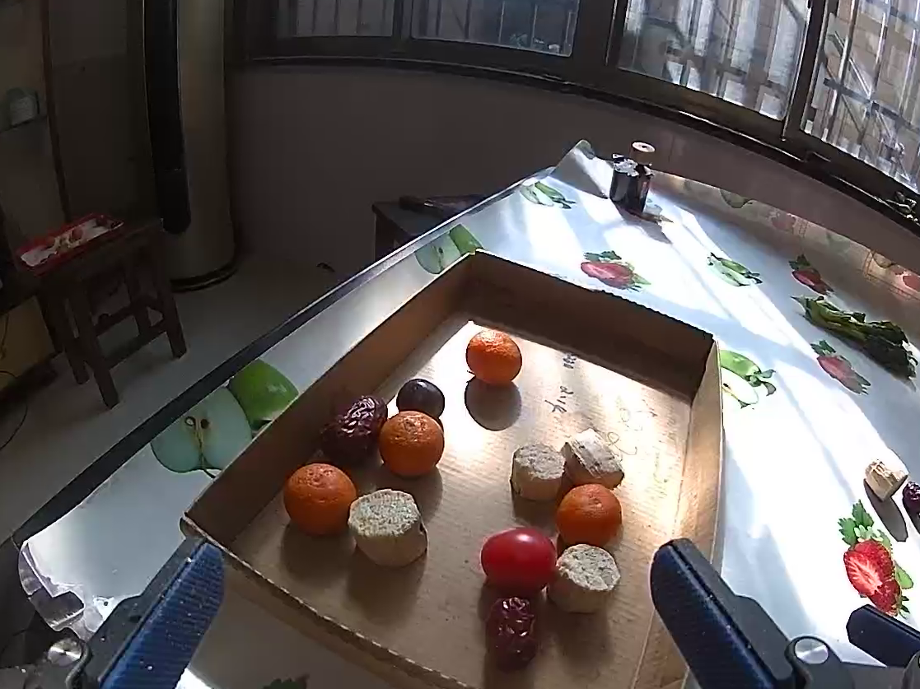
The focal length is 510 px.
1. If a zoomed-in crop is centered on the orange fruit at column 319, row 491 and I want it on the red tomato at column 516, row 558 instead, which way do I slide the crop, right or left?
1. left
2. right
2.
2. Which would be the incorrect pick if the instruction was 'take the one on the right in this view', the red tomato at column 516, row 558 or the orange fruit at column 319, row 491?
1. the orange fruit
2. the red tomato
1.
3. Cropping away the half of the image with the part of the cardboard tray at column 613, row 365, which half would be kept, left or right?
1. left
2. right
1.
